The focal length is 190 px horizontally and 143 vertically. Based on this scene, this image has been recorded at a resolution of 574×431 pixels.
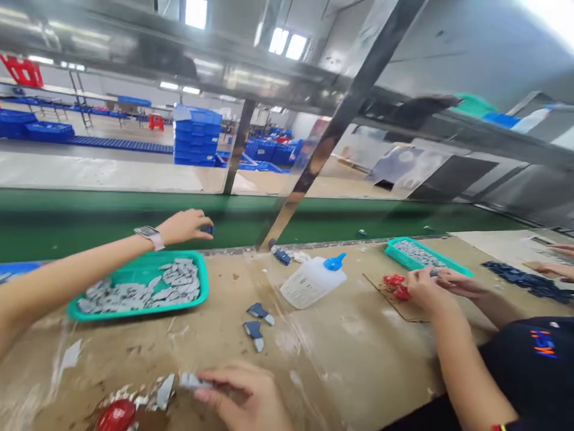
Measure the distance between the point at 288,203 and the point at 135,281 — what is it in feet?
1.265

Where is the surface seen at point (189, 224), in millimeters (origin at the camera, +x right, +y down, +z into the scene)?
(-201, 24, 362)

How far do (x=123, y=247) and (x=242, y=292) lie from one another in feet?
0.918

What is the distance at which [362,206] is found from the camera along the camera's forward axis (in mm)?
1449

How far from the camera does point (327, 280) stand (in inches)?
14.23

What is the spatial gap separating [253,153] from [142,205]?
3317mm

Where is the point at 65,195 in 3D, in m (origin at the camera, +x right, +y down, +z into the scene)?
(-0.768, -0.095, 0.503)

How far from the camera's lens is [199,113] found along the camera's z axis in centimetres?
148.2

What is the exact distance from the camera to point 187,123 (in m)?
1.561

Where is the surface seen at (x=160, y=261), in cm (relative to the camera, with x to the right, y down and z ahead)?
(-28.9, 14.2, 38.3)

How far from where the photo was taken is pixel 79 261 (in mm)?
189

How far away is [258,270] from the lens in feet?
1.592

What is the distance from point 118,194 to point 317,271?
0.762 metres

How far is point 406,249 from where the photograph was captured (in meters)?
0.803

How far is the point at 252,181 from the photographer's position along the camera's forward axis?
106.5cm

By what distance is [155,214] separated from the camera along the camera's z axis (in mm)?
592
